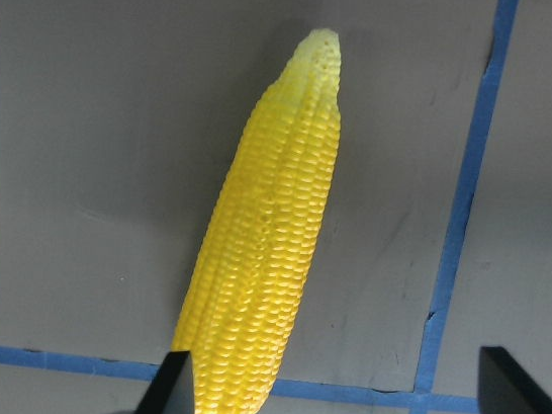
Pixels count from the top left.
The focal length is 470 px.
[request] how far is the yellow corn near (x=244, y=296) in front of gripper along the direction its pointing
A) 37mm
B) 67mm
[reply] A
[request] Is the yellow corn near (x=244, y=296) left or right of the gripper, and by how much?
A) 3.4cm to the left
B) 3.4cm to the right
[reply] A
